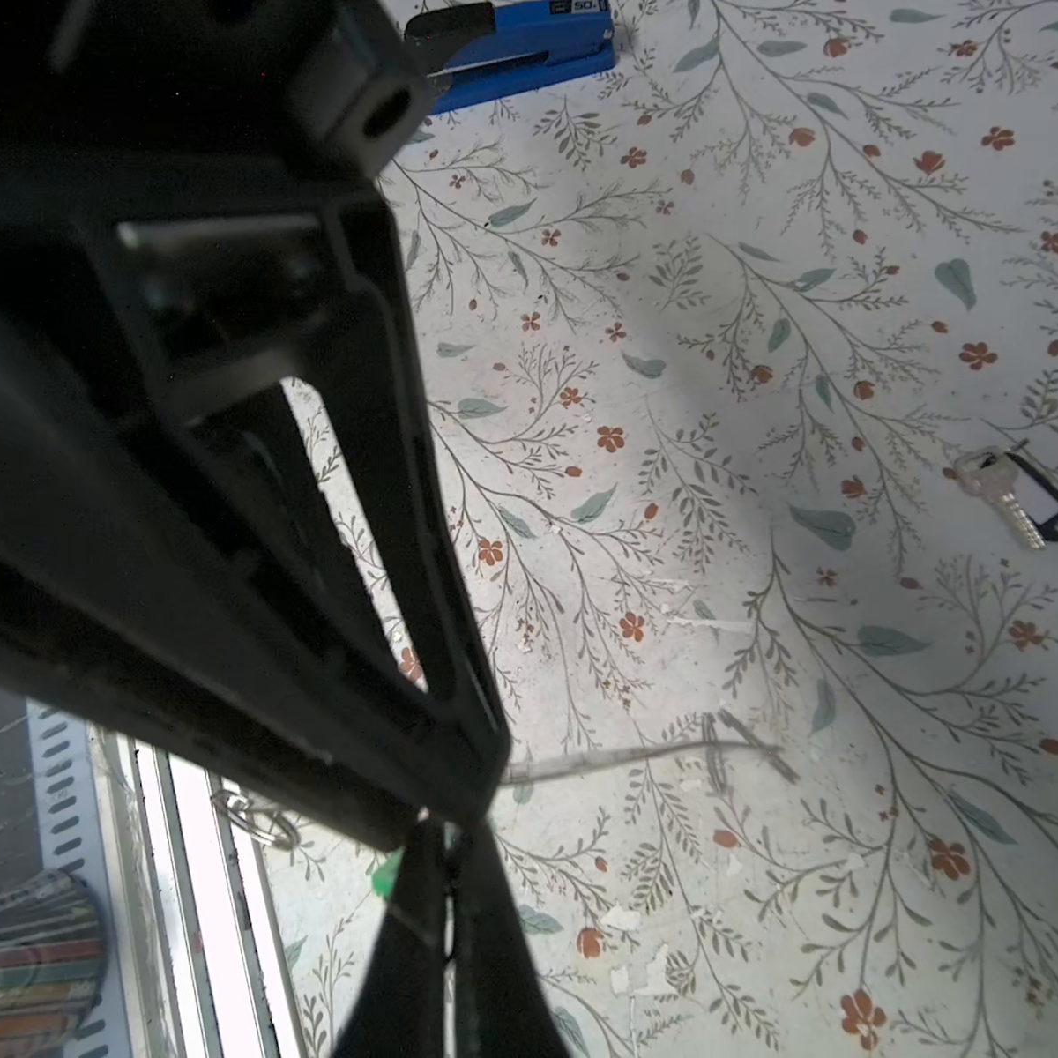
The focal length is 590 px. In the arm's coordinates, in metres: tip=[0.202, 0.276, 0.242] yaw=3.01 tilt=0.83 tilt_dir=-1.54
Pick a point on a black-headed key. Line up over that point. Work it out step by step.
Black-headed key: pixel (1002, 497)
Where the gripper would land: (446, 854)
Offset right in the picture: about 0.248 m
Offset up in the picture: about 0.124 m
Picture right, in the arm's axes = (cos(yaw), sin(yaw)) = (cos(3.01), sin(3.01)) = (-0.991, 0.131)
Picture up, in the arm's axes = (-sin(yaw), cos(yaw)) = (-0.131, -0.991)
Move = offset right * picture right + offset up * picture up = 0.248 * (-0.991, 0.131) + 0.124 * (-0.131, -0.991) = (-0.262, -0.090) m
New position = tip + move = (0.202, 0.276) + (-0.262, -0.090) = (-0.060, 0.186) m
Distance to move = sqrt((-0.262)^2 + (-0.090)^2) = 0.277 m
Lined up already (within 0.02 m)? 0.277 >= 0.02, so no
